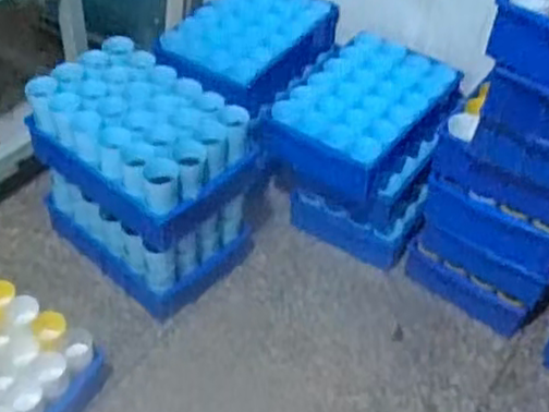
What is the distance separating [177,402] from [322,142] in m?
0.620

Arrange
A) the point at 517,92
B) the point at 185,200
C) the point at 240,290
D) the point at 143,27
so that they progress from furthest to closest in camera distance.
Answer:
the point at 143,27, the point at 240,290, the point at 185,200, the point at 517,92

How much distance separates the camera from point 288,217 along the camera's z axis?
1.844 metres

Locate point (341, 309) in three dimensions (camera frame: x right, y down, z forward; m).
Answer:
(0.145, 0.224, 1.674)

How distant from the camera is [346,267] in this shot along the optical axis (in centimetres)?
176.9

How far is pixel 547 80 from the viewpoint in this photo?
122.2cm

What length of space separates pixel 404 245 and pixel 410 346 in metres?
0.238

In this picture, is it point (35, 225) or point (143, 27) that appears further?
point (143, 27)

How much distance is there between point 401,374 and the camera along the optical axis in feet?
5.082

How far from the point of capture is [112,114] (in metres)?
1.524

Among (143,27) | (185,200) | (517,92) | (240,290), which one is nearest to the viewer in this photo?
(517,92)

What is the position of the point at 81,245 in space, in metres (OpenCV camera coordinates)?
(-0.433, 0.089, 1.699)

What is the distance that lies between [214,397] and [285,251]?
0.433 m

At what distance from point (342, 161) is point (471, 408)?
1.816 ft

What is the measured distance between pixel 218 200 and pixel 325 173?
266 mm

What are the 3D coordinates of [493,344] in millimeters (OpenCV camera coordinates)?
(453, 287, 1605)

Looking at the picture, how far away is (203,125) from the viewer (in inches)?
58.55

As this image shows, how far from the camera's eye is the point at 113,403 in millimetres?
1472

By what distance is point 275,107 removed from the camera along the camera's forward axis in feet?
5.699

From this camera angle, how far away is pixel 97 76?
5.270 ft

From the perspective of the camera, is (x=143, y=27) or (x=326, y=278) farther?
(x=143, y=27)

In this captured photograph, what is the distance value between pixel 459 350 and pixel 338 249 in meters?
0.367
